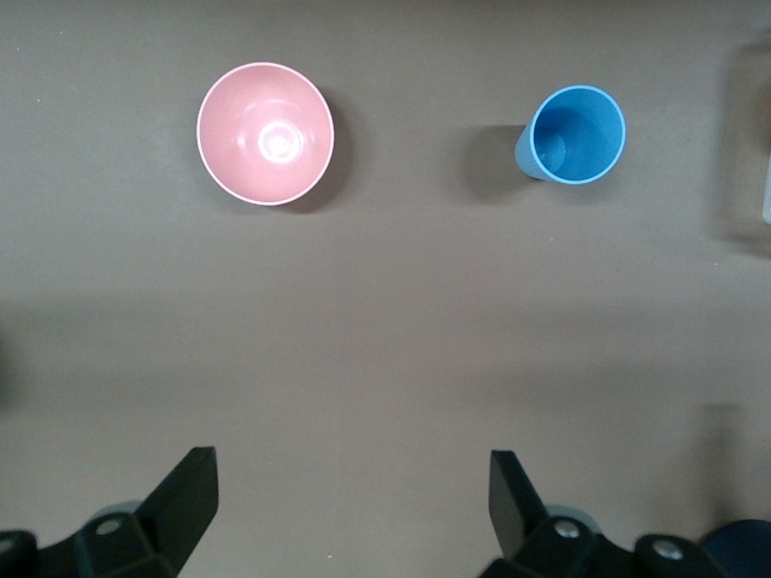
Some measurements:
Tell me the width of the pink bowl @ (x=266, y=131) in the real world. Approximately 0.134 m.
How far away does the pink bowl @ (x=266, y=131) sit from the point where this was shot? Approximately 0.502 m.
